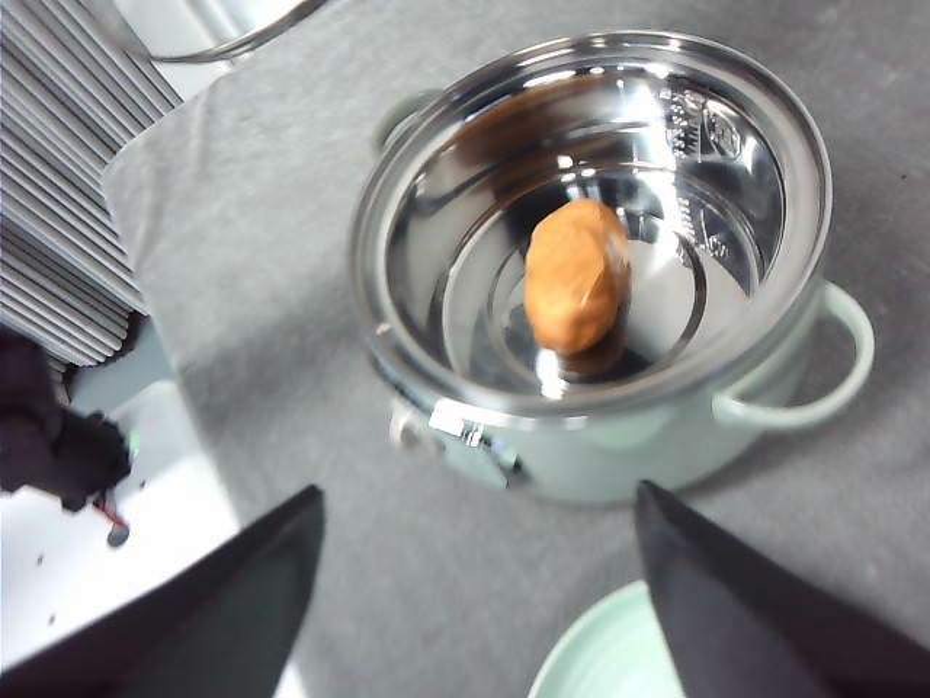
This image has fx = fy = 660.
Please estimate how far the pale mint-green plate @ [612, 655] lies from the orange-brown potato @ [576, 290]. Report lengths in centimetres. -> 19.0 cm.
